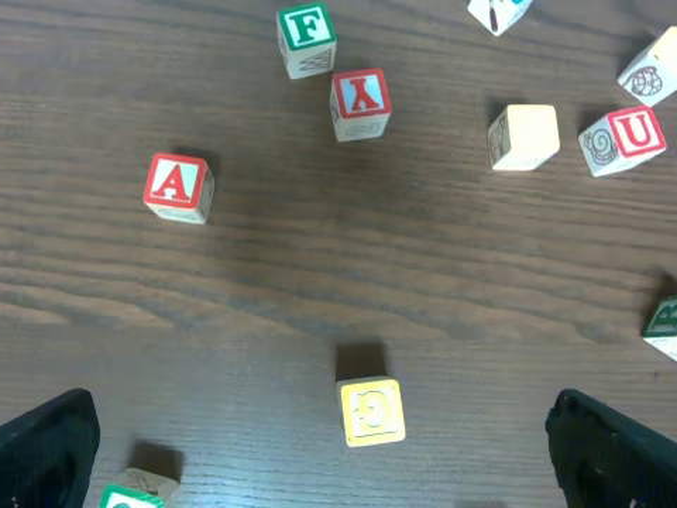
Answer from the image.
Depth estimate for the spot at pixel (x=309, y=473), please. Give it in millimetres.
252mm
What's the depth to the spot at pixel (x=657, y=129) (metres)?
0.281m
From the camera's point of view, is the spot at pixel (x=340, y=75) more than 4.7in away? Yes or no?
yes
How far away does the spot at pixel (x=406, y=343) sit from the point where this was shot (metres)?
0.271m
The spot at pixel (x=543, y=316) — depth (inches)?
11.1in
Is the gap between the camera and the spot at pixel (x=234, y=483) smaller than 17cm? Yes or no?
no
